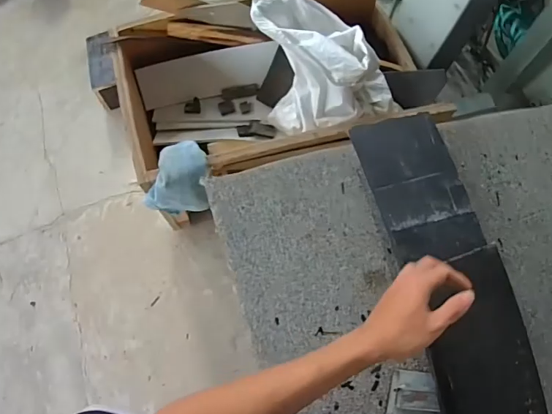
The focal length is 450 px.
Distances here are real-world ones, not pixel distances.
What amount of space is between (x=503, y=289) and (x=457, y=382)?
0.526 feet

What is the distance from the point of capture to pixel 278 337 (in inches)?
26.23

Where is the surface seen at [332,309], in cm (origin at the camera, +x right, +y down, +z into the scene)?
(8.9, 15.7, 67.9)

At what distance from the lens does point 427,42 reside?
49.98 inches

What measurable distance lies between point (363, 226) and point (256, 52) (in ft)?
2.441

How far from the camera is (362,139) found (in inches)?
27.80

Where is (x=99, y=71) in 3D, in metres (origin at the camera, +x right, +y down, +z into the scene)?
(-0.609, -0.501, 1.464)

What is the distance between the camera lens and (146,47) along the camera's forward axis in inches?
47.20

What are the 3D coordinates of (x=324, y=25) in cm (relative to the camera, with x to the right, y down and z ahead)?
(13.1, -46.4, 107.7)

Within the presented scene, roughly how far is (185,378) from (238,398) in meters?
1.018

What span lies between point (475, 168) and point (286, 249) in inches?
14.85

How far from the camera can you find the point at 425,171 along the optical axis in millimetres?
683

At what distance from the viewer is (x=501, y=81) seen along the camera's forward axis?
1405 millimetres

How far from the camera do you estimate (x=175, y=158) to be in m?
1.021

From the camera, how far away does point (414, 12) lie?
4.092 ft

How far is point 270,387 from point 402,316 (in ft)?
0.502

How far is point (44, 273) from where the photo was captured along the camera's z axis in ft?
4.579
